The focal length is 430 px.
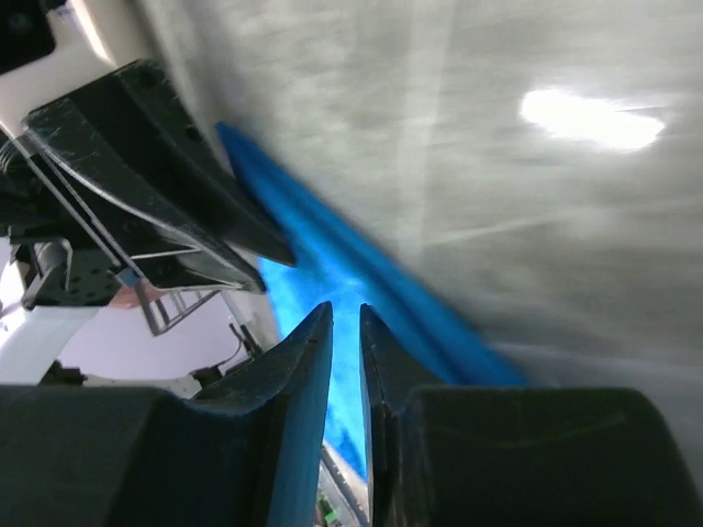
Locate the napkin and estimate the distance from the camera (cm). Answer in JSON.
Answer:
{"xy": [330, 264], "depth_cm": 16.9}

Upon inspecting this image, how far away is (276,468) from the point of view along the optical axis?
70mm

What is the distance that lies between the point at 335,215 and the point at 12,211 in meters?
0.221

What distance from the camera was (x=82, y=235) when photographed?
29.1 cm

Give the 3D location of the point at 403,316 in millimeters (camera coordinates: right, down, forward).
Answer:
(13, 17, 132)

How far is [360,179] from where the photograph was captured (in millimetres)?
131

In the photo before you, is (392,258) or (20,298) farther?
(20,298)

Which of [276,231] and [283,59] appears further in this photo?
[276,231]

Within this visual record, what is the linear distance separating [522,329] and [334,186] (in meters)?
0.082

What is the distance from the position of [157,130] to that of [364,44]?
5.85 inches

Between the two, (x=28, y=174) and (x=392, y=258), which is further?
(x=28, y=174)

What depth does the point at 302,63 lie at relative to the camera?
5.10 inches

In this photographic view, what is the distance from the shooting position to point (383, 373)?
8.6 cm

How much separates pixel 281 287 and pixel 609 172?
0.219 m

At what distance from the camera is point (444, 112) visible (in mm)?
86

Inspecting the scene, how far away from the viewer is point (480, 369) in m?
0.109

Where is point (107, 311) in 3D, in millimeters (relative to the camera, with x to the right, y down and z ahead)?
(-509, 101, 862)

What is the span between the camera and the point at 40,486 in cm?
3.0
